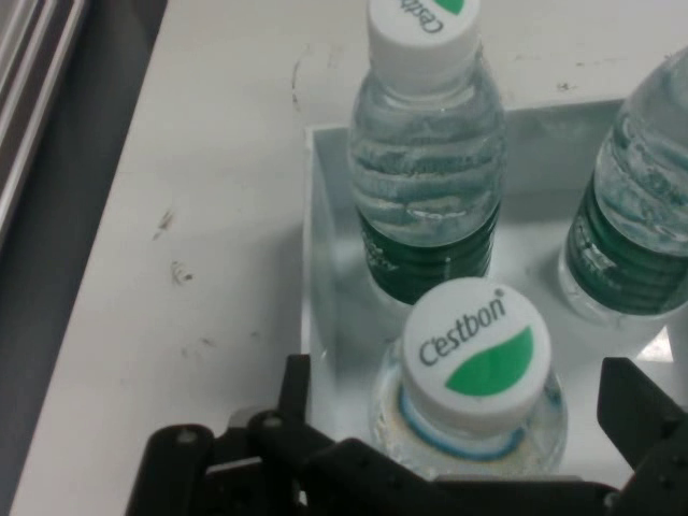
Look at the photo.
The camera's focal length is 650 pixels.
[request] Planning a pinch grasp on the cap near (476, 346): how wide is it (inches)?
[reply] 1.2 inches.
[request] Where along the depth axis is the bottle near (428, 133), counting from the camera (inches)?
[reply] 8.1 inches.
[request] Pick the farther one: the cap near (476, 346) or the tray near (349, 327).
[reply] The tray.
